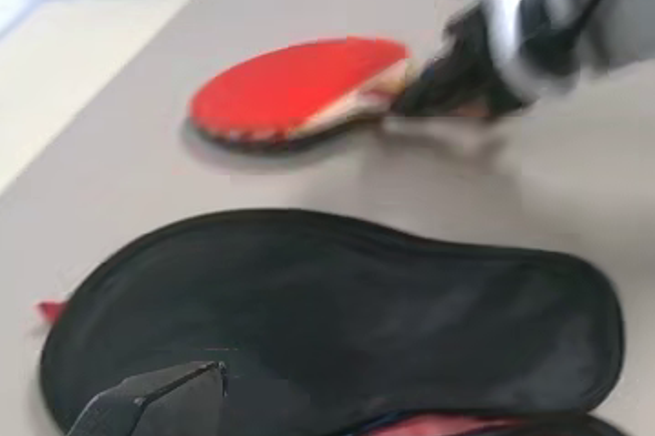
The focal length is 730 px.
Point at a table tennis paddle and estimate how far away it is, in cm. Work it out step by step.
Position in the image: (289, 97)
Opposite edges: (197, 128), (408, 58)
Apparent span = √((408 − 197)² + (128 − 58)²) = 222 px
True span ≈ 17.5 cm
Distance = focal length × true span ÷ apparent span = 730 × 17.5 ÷ 222 = 57.5 cm
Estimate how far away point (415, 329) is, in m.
0.34
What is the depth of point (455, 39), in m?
0.40
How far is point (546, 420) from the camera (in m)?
0.30
